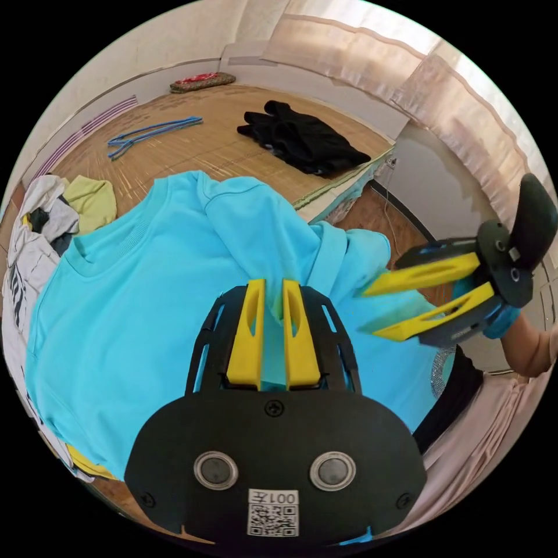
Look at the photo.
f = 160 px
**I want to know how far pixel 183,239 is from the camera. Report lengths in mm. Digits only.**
214

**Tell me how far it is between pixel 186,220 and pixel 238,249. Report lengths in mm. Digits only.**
108

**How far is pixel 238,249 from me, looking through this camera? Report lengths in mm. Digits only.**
197

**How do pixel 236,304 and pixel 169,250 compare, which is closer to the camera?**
pixel 236,304

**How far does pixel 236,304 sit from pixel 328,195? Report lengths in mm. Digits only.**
370

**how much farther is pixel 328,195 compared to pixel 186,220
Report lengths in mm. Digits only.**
135

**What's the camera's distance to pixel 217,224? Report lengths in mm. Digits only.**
203

